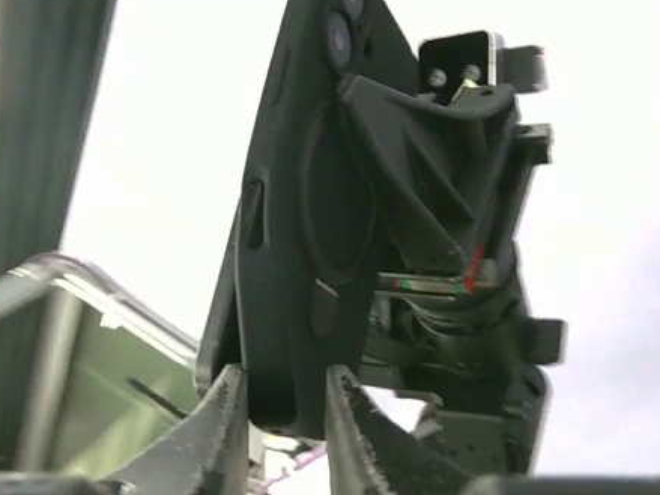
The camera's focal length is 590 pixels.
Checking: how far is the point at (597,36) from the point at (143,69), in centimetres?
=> I'd say 50.2 centimetres.
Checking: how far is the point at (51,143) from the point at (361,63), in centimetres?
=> I'd say 201.4 centimetres.
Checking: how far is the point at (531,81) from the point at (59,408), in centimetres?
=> I'd say 379.4 centimetres.
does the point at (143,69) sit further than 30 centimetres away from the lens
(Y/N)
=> Y
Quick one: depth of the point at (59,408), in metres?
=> 3.472 metres from the camera.
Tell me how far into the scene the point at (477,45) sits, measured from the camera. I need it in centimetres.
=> It's 28.7 centimetres away.
